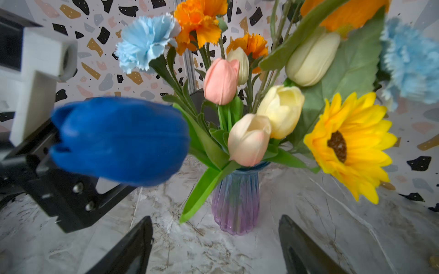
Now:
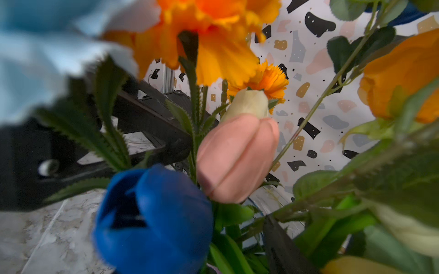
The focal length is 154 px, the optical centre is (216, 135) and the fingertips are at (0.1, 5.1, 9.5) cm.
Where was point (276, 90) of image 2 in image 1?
[261, 50]
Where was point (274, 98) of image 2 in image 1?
[260, 55]
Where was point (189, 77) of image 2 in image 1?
[197, 48]
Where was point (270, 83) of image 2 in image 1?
[254, 46]
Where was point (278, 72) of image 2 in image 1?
[258, 37]
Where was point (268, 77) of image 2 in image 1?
[252, 43]
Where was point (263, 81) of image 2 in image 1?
[249, 46]
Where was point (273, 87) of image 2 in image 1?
[257, 48]
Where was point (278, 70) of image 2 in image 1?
[259, 36]
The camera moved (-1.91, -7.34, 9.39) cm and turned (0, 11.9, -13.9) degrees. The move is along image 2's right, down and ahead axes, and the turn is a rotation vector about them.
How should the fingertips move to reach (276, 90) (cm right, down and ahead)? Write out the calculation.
In image 1: (261, 50)
Lens distortion: small, but non-square pixels can throw off triangulation
Depth by eye: about 16.9 cm
Right of the camera: about 6.6 cm
Down from the camera: about -4.7 cm
From the fingertips = (right, down, depth) - fingertips = (6.6, -4.7, 16.9) - (0.1, 5.1, 9.5) = (6.5, -9.8, 7.4) cm
Between the fingers? no
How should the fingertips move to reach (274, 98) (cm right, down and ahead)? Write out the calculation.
In image 1: (260, 55)
Lens distortion: small, but non-square pixels can throw off triangulation
Depth by eye: about 17.3 cm
Right of the camera: about 6.5 cm
Down from the camera: about -3.9 cm
From the fingertips = (right, down, depth) - fingertips = (6.5, -3.9, 17.3) - (0.1, 5.1, 9.5) = (6.4, -9.0, 7.8) cm
Between the fingers? no
